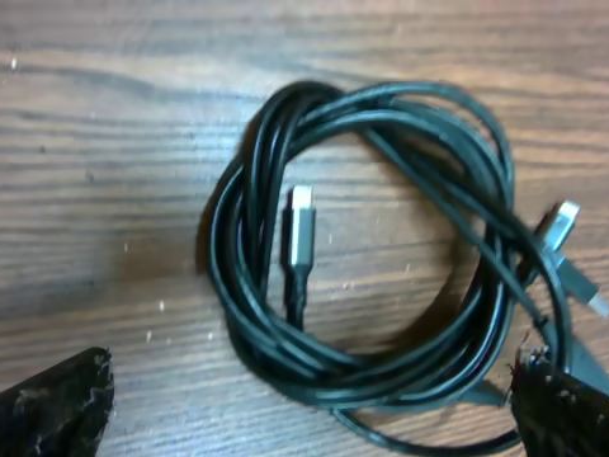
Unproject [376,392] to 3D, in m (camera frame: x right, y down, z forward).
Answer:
(0.024, 0.054, 0.135)

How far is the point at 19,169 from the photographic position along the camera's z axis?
0.129 metres

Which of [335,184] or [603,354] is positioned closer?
[335,184]

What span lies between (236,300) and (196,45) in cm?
8.9

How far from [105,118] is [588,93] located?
0.694ft

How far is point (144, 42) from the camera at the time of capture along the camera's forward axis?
0.139 metres

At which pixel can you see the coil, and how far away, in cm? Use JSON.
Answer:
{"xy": [369, 274], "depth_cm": 16.2}

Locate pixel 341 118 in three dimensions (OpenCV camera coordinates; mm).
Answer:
(13, -39, 147)

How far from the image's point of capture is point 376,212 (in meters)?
0.162

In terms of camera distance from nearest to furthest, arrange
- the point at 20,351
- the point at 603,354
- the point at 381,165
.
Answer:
the point at 20,351
the point at 381,165
the point at 603,354

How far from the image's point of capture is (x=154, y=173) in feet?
0.460

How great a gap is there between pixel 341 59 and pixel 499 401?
160mm

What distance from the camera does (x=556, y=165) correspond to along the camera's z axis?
0.187m

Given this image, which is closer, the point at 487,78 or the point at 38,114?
the point at 38,114

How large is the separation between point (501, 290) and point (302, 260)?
0.248 ft

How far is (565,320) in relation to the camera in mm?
147

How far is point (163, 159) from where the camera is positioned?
14.1 centimetres

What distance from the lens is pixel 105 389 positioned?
95 millimetres
